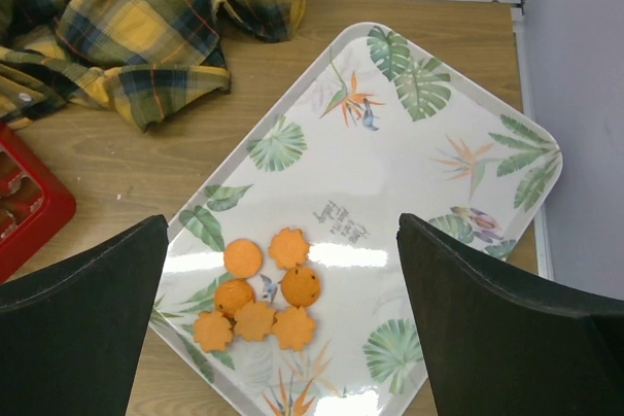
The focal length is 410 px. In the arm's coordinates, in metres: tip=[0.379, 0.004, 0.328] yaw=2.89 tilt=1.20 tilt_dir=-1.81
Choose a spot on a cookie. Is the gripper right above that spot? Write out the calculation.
Cookie: pixel (300, 284)
Where the gripper would land: (302, 279)
Error right in the image ≈ -0.002 m
Error up in the image ≈ -0.006 m
Image right, in the arm's axes = (cos(yaw), sin(yaw)) = (cos(2.89), sin(2.89)) = (-0.969, 0.249)
Image up, in the arm's axes = (-sin(yaw), cos(yaw)) = (-0.249, -0.969)
Move = error right × image right + error up × image up = -0.002 × (-0.969, 0.249) + (-0.006) × (-0.249, -0.969) = (0.003, 0.005) m
Goal = tip + move = (0.379, 0.004) + (0.003, 0.005) = (0.382, 0.009) m
Length of the move = √(0.003² + 0.005²) = 0.006 m
Lined up (within 0.02 m)? 0.006 < 0.02, so yes
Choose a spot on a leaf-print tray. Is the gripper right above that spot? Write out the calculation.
Leaf-print tray: pixel (382, 133)
Where the gripper would land: (302, 279)
Error right in the image ≈ 0.098 m
Error up in the image ≈ 0.168 m
Image right, in the arm's axes = (cos(yaw), sin(yaw)) = (cos(2.89), sin(2.89)) = (-0.969, 0.249)
Image up, in the arm's axes = (-sin(yaw), cos(yaw)) = (-0.249, -0.969)
Move = error right × image right + error up × image up = 0.098 × (-0.969, 0.249) + 0.168 × (-0.249, -0.969) = (-0.137, -0.138) m
Goal = tip + move = (0.379, 0.004) + (-0.137, -0.138) = (0.242, -0.134) m
Length of the move = √((-0.137)² + (-0.138)²) = 0.194 m
Lined up (within 0.02 m)? 0.194 ≥ 0.02, so no
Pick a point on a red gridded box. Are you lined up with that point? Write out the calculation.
Red gridded box: pixel (19, 205)
Where the gripper would land: (302, 279)
Error right in the image ≈ -0.306 m
Error up in the image ≈ 0.078 m
Image right, in the arm's axes = (cos(yaw), sin(yaw)) = (cos(2.89), sin(2.89)) = (-0.969, 0.249)
Image up, in the arm's axes = (-sin(yaw), cos(yaw)) = (-0.249, -0.969)
Move = error right × image right + error up × image up = -0.306 × (-0.969, 0.249) + 0.078 × (-0.249, -0.969) = (0.277, -0.152) m
Goal = tip + move = (0.379, 0.004) + (0.277, -0.152) = (0.656, -0.148) m
Length of the move = √(0.277² + (-0.152)²) = 0.316 m
Lined up (within 0.02 m)? 0.316 ≥ 0.02, so no
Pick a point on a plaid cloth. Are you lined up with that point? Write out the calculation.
Plaid cloth: pixel (96, 20)
Where the gripper would land: (302, 279)
Error right in the image ≈ -0.233 m
Error up in the image ≈ 0.287 m
Image right, in the arm's axes = (cos(yaw), sin(yaw)) = (cos(2.89), sin(2.89)) = (-0.969, 0.249)
Image up, in the arm's axes = (-sin(yaw), cos(yaw)) = (-0.249, -0.969)
Move = error right × image right + error up × image up = -0.233 × (-0.969, 0.249) + 0.287 × (-0.249, -0.969) = (0.154, -0.336) m
Goal = tip + move = (0.379, 0.004) + (0.154, -0.336) = (0.533, -0.332) m
Length of the move = √(0.154² + (-0.336)²) = 0.370 m
Lined up (within 0.02 m)? 0.370 ≥ 0.02, so no
